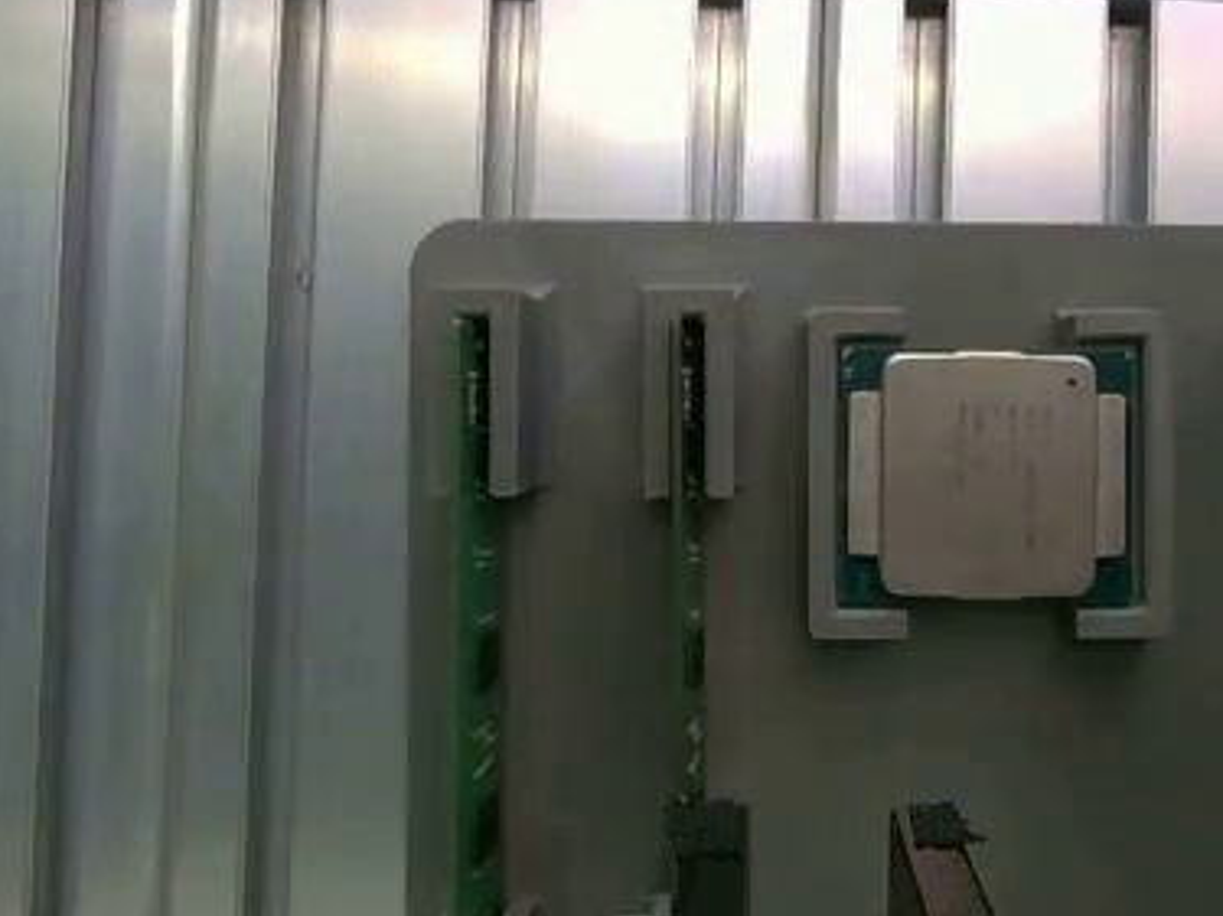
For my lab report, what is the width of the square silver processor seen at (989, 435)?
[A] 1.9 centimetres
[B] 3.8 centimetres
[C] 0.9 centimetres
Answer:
B
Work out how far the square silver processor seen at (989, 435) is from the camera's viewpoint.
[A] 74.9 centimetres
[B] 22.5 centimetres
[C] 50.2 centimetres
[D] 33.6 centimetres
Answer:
B
